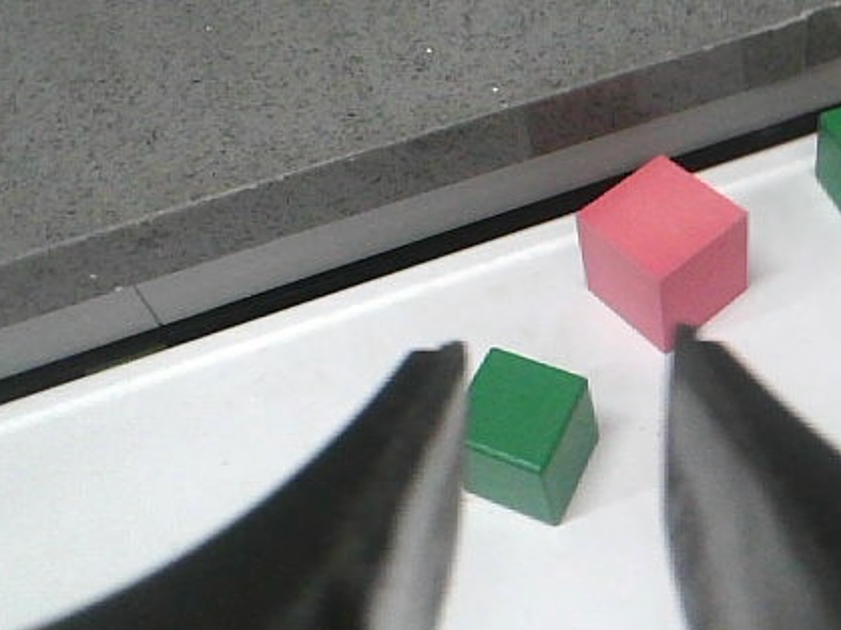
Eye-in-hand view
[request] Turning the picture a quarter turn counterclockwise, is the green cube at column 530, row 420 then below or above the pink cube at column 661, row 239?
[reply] Below.
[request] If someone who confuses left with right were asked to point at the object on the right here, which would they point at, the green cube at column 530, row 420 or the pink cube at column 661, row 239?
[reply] The green cube.
